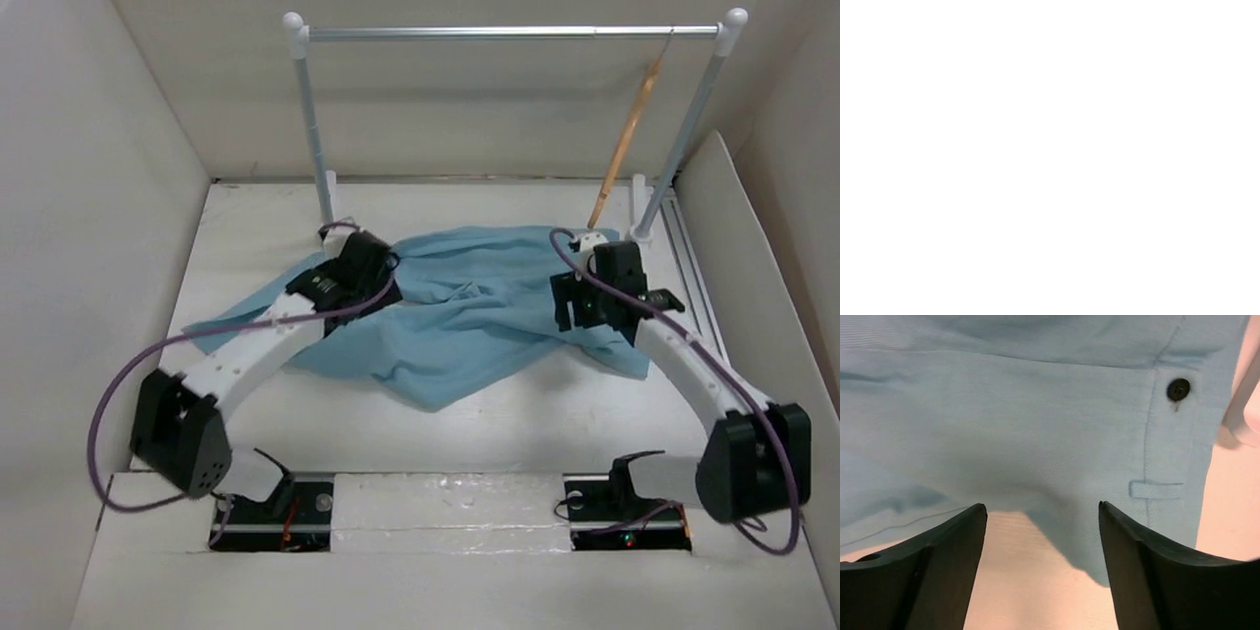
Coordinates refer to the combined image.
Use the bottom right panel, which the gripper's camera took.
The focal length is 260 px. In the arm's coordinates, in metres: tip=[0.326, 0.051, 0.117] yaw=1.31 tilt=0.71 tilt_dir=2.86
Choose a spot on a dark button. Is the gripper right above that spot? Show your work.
Dark button: pixel (1178, 388)
Where the gripper would land: (1043, 480)
Error right in the image ≈ 0.116 m
Error up in the image ≈ 0.078 m
Image right, in the arm's axes = (cos(yaw), sin(yaw)) = (cos(1.31), sin(1.31)) = (0.258, 0.966)
Image up, in the arm's axes = (-sin(yaw), cos(yaw)) = (-0.966, 0.258)
Move = error right * image right + error up * image up = 0.116 * (0.258, 0.966) + 0.078 * (-0.966, 0.258) = (-0.045, 0.132) m
Target = tip + move = (0.326, 0.051) + (-0.045, 0.132) = (0.281, 0.183) m
Length of the move = sqrt((-0.045)^2 + 0.132^2) = 0.139 m
Lined up (within 0.02 m)? 0.139 >= 0.02, so no
